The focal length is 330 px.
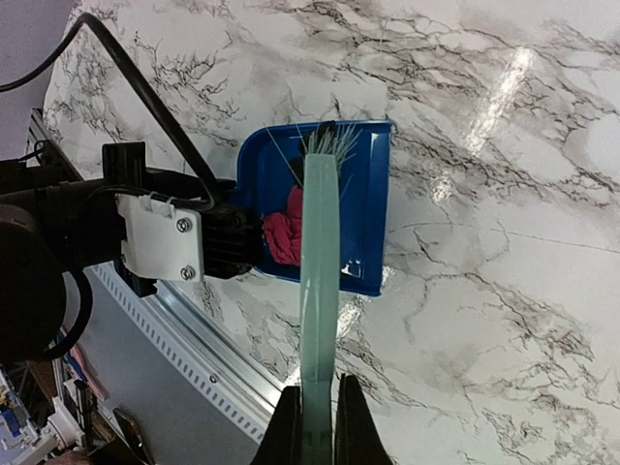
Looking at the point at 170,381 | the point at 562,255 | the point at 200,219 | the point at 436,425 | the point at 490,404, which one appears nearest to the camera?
the point at 200,219

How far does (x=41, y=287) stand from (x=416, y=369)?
260 mm

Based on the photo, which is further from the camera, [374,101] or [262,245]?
[374,101]

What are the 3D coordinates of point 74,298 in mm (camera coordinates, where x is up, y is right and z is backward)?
(-128, -425, -515)

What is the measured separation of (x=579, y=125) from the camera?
16.0cm

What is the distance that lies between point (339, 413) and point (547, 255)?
0.649 ft

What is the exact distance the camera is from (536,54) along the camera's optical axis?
0.535 ft

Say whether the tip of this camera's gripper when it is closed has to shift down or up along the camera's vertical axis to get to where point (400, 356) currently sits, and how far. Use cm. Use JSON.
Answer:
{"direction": "down", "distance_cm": 5.2}

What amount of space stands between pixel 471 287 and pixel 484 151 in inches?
3.76

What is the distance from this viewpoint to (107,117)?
14.37 inches

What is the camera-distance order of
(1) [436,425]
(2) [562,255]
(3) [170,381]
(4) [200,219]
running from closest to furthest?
1. (4) [200,219]
2. (2) [562,255]
3. (1) [436,425]
4. (3) [170,381]

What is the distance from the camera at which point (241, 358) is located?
0.335 meters

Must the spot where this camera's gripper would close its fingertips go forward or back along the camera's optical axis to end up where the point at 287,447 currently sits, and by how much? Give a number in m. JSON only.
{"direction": "back", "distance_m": 0.030}

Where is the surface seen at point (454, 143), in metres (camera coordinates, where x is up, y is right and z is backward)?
(0.058, 0.103, -0.204)

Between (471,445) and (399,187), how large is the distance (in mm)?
242

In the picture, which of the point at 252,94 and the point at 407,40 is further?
the point at 252,94

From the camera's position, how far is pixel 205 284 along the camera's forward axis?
33.2 centimetres

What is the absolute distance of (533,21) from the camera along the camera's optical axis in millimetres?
157

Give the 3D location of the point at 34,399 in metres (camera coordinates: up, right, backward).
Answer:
(-1.586, -2.501, -2.137)

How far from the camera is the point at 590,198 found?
0.543 ft

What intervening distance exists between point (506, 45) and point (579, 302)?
187mm

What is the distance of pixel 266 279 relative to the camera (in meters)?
0.295

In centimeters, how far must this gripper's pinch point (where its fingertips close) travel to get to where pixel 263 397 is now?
27.8

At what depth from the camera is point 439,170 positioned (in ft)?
0.696

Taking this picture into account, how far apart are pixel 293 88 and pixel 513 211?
0.614ft

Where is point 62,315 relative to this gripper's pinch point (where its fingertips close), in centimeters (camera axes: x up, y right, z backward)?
(1.7, -9.8, -1.4)
